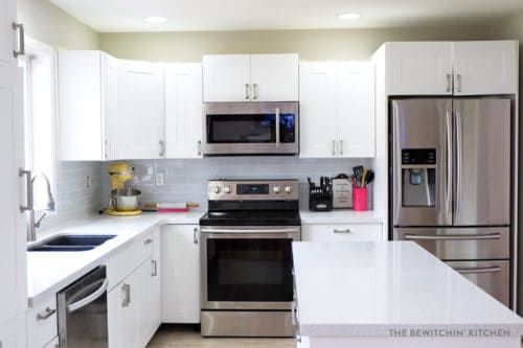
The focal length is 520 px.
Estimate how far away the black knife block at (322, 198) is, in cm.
420.7
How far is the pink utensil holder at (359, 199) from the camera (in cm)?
427.3
